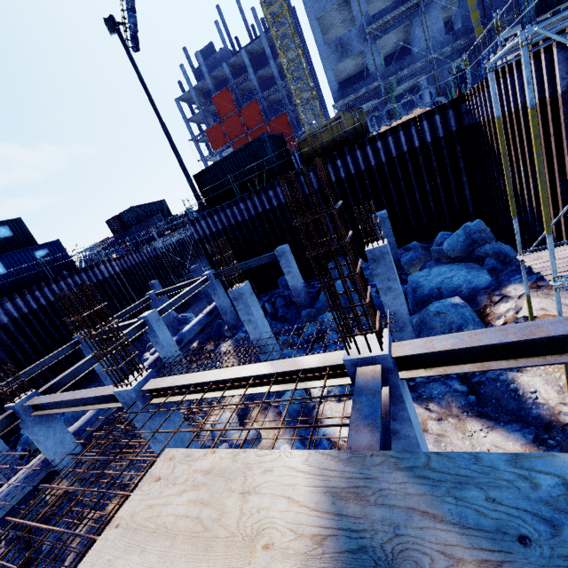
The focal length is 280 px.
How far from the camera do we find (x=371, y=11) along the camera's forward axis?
2861cm

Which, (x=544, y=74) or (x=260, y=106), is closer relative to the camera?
(x=544, y=74)

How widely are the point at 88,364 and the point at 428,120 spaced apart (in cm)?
1680

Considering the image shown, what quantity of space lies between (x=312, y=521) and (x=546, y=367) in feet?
23.7

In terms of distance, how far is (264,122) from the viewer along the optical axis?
50.0 m

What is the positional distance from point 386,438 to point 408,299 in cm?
805

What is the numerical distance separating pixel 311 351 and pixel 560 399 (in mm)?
7999

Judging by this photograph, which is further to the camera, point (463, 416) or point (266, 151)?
point (266, 151)

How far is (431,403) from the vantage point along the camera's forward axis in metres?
7.36

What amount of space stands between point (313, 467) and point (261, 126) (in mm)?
56379

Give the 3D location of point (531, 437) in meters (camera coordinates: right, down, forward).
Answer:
(4.94, 3.06, 5.67)

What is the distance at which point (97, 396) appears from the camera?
254 inches

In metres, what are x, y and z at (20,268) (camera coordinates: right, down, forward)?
(-17.32, -1.02, 18.69)

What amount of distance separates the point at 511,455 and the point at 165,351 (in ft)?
41.9

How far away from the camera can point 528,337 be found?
3.13 m

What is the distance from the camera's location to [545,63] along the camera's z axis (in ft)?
20.1

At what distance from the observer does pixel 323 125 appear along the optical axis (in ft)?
49.6

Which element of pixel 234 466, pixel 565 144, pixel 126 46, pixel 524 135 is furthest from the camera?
pixel 126 46

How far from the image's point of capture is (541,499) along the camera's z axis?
183 centimetres

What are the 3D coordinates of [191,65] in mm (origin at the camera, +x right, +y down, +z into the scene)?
(-18124, -42752, 55500)

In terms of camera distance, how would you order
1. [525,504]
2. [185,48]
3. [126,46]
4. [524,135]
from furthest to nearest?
[185,48], [126,46], [524,135], [525,504]

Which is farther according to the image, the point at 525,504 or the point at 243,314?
the point at 243,314

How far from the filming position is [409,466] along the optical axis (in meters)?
2.33
